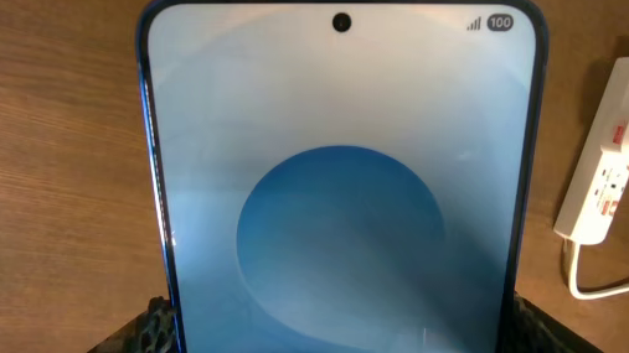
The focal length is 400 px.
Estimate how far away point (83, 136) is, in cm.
27.4
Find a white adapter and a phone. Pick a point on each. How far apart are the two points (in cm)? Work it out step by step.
White adapter: pixel (624, 141), depth ≈ 39.3 cm
Phone: pixel (340, 103), depth ≈ 7.6 cm
Offset across the image ≈ 27.6 cm
Depth offset = 39.3 − 7.6 = 31.7 cm
Straight-line distance = √(offset across the image² + depth offset²) = √(27.6² + 31.7²) = 42.0 cm
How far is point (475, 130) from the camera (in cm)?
7.8
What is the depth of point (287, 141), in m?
0.08
